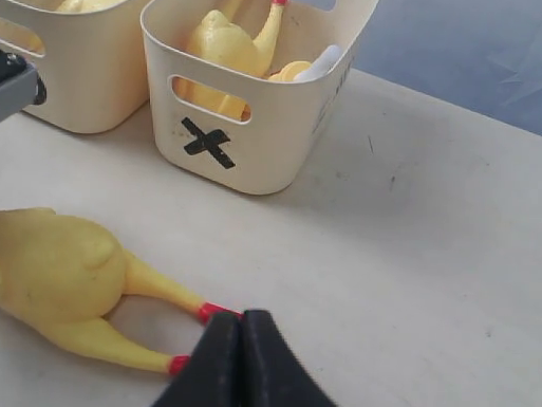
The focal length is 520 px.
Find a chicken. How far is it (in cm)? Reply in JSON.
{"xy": [53, 269], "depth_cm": 37.5}
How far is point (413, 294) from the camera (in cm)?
46.3
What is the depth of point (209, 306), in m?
0.421
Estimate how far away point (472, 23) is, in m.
0.720
